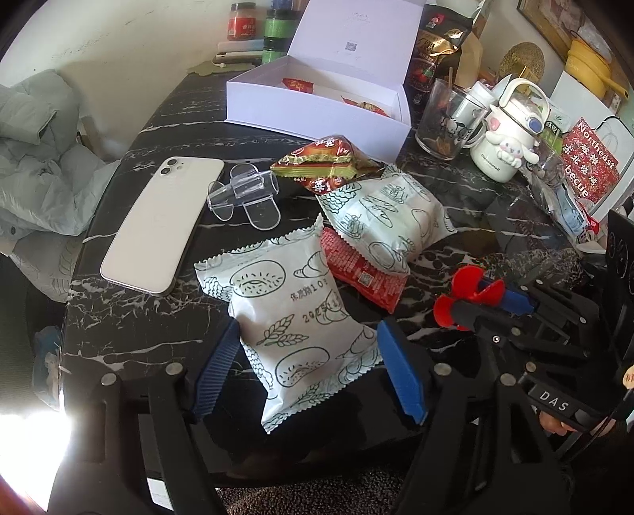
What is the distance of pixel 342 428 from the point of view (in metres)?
0.121

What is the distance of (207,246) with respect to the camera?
0.173m

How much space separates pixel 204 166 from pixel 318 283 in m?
0.170

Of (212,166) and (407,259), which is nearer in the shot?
(407,259)

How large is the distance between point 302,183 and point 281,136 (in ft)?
0.374

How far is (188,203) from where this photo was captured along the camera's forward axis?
0.183m

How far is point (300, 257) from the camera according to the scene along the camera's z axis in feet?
0.410

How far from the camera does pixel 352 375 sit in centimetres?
12.2

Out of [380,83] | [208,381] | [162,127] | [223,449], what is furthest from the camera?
[380,83]

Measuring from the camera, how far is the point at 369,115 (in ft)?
0.736

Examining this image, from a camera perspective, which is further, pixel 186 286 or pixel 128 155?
pixel 128 155

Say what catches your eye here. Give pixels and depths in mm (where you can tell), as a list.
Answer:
- white phone (159,222): 169 mm
- white bottle (507,139)
- glass mug (444,119)
- red sachet (361,273): 172 mm
- open white box (317,107): 232 mm
- black marbled worktop (131,341): 124 mm

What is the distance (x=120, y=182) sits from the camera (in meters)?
0.196

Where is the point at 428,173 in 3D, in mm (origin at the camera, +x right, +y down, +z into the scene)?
(158, -106, 280)

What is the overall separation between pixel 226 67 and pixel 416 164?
0.479 meters

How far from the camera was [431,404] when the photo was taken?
58mm

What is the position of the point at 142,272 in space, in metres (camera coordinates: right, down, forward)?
(-0.119, 0.013, 0.145)

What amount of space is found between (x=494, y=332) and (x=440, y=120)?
284mm
